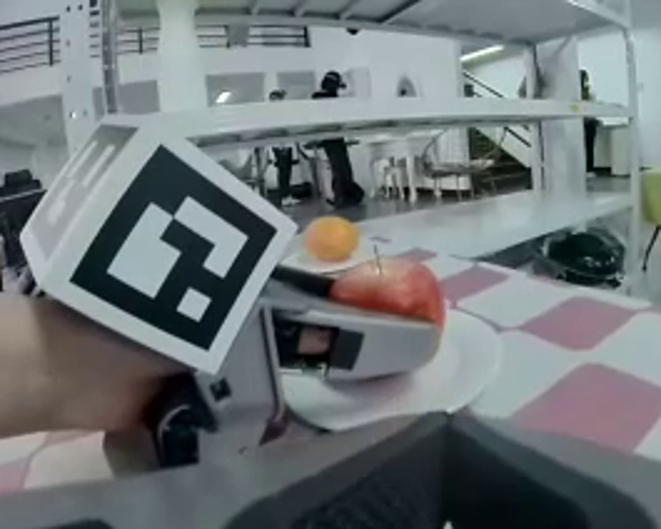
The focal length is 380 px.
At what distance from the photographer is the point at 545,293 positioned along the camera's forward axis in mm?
313

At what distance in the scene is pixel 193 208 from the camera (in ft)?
0.433

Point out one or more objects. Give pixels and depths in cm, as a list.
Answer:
- apple (390,290): 22.7 cm

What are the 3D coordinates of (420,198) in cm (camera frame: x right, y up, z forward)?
(95.4, 72.6, 402.0)

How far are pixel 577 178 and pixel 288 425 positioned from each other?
205.4 centimetres

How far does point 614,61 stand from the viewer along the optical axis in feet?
11.468

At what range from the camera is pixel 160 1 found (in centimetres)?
65.8

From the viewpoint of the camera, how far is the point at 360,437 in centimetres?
9.8

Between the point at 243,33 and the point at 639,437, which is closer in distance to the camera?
the point at 639,437

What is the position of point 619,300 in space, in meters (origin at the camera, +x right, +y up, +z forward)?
(0.240, -0.036, 0.255)

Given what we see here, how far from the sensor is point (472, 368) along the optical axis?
231mm

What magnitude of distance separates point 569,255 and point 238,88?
5.390 m

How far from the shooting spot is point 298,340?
0.558ft

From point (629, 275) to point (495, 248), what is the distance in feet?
3.320

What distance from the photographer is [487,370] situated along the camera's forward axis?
0.728ft

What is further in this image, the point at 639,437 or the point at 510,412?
the point at 510,412

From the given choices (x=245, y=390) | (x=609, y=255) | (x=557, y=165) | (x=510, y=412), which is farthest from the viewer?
(x=557, y=165)

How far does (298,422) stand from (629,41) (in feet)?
6.274
